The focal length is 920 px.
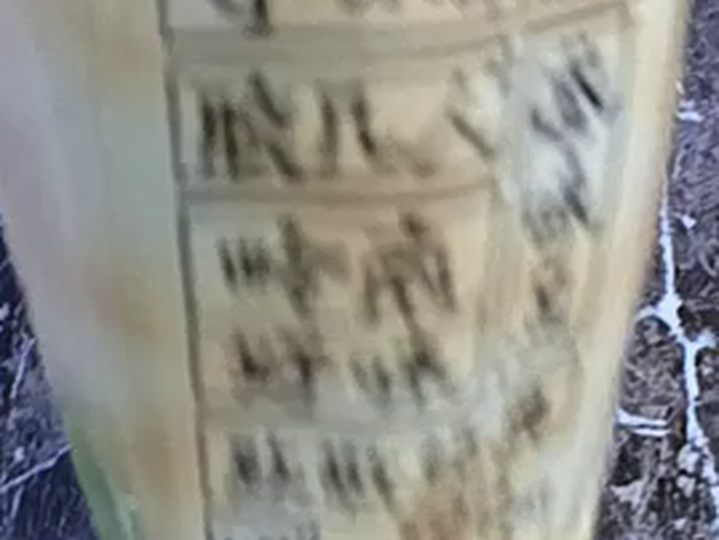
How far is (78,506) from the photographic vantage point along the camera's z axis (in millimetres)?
498

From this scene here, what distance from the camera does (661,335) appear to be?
473mm

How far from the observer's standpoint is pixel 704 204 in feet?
1.66

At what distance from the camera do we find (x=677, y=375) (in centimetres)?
46.0

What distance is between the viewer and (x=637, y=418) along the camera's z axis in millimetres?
454

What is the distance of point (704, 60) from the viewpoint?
559 millimetres
